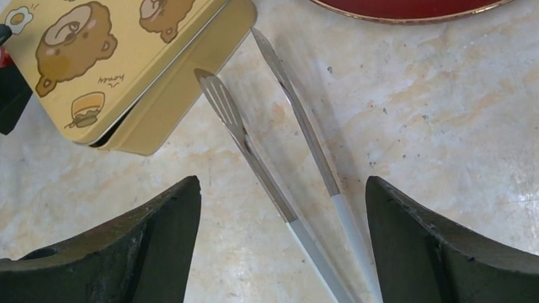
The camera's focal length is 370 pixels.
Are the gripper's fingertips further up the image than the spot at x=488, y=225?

yes

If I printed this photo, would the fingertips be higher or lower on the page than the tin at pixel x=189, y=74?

lower

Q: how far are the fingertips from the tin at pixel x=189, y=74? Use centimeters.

19.0 cm

